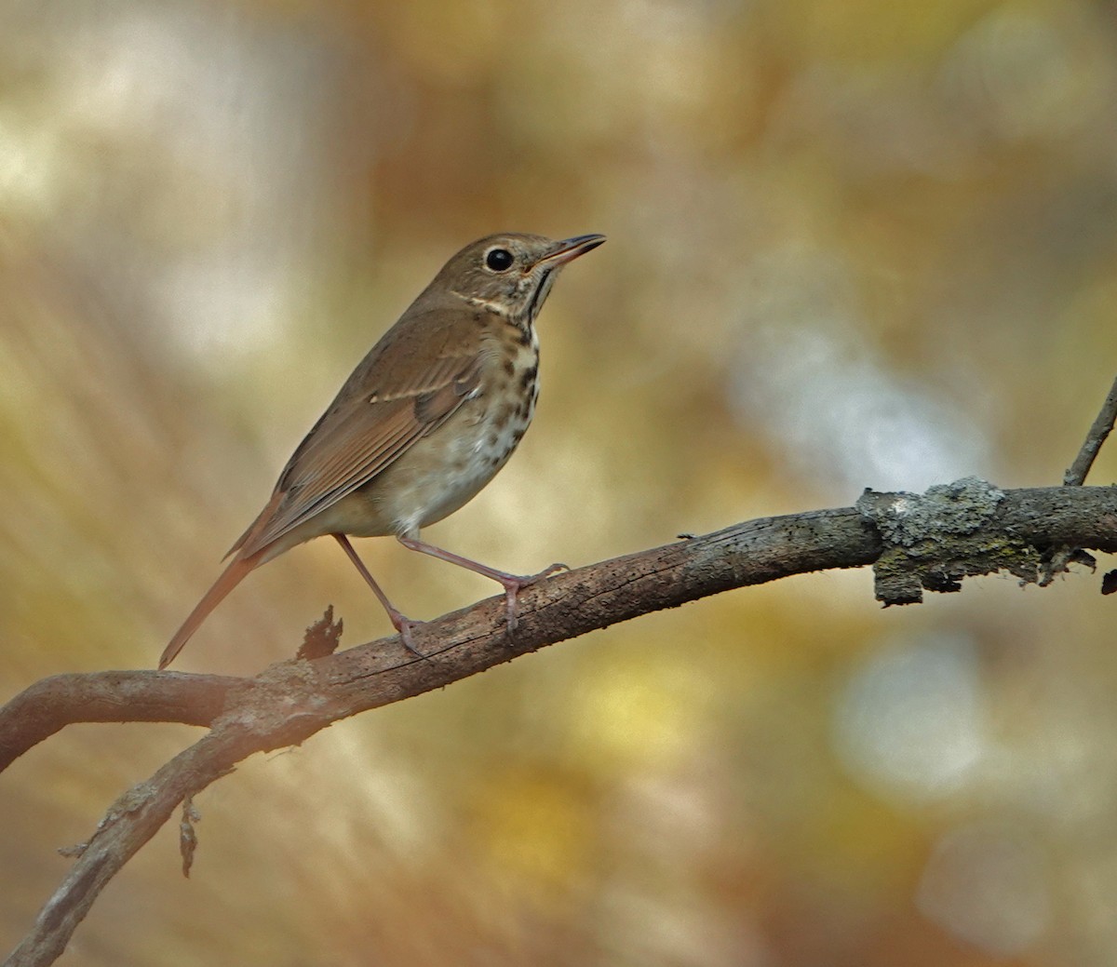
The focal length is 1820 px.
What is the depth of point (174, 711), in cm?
33.0
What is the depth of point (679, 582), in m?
0.34
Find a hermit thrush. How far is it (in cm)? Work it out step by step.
Position in the image: (417, 421)
Edges: (166, 665), (577, 236)
Span in pixels = √((577 - 166)² + (665 - 236)²) = 594 px
Real span ≈ 15.5 cm
Depth = focal length × real span / span in pixels = 1820 × 15.5 / 594 = 47.5 cm
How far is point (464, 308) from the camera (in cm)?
52.0
